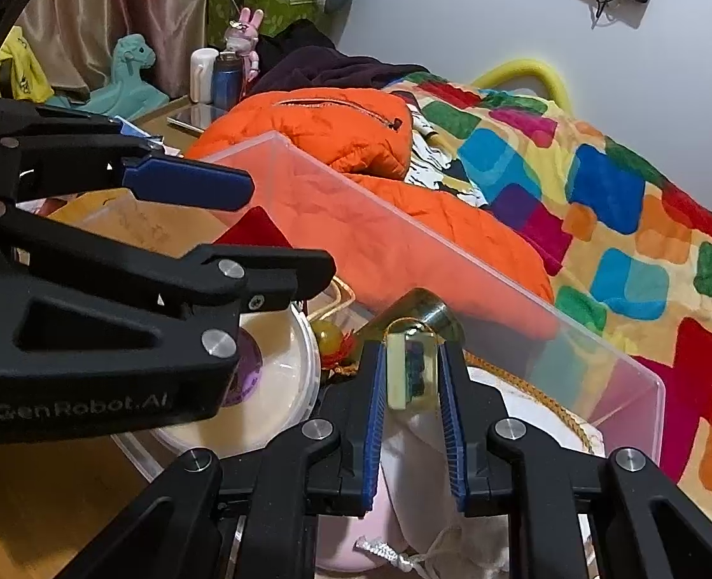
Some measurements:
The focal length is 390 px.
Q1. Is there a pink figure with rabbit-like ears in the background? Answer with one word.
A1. Yes

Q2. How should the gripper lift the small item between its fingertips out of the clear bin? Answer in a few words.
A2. Grip gently and lift straight up.

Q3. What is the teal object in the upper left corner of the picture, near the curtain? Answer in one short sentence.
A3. It is a teal figure shaped like a dinosaur.

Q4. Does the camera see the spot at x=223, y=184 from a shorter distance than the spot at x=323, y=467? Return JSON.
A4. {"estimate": false}

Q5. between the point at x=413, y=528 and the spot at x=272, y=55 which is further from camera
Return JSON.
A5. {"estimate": "spot at x=272, y=55"}

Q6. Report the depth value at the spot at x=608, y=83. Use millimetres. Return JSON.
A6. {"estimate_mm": 1092}

